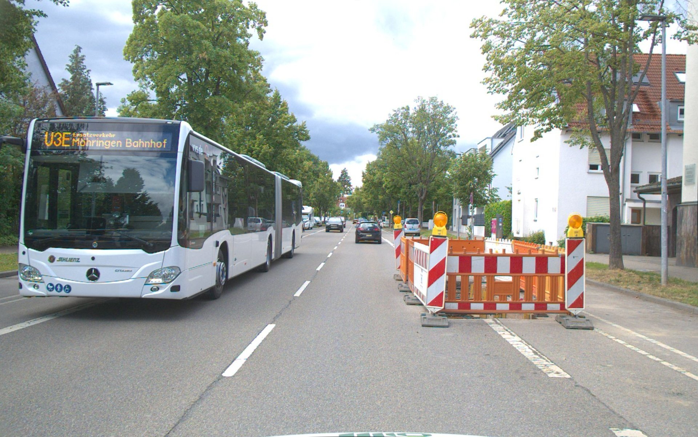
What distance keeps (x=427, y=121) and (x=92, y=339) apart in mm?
61779

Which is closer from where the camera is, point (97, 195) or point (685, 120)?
point (97, 195)

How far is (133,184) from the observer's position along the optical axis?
9.51 metres

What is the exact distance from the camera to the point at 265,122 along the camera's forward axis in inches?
1901

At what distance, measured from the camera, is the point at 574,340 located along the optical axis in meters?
7.94

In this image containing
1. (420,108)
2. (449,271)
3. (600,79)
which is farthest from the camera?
(420,108)

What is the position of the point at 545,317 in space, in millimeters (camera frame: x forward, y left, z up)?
(9503, -3087, -1573)

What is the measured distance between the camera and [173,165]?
30.9ft

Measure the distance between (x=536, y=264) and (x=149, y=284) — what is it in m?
6.07

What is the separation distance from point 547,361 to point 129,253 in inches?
249

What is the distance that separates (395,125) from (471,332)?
5977 centimetres

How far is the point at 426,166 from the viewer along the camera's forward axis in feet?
235

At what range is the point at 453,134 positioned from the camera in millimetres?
68355

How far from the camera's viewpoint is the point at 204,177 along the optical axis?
9.51 metres

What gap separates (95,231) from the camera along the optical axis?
10943 millimetres

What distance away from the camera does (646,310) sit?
1054 centimetres

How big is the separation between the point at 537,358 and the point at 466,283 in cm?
874

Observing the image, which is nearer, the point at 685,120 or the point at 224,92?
the point at 685,120

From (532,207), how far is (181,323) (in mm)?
34964

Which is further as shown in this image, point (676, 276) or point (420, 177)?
point (420, 177)

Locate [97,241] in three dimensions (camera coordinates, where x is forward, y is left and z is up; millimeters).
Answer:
(9199, 4029, -391)

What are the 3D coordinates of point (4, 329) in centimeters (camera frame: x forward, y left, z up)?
(805, 480, -150)

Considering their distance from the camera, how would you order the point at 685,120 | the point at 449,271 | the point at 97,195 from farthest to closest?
the point at 685,120 → the point at 97,195 → the point at 449,271
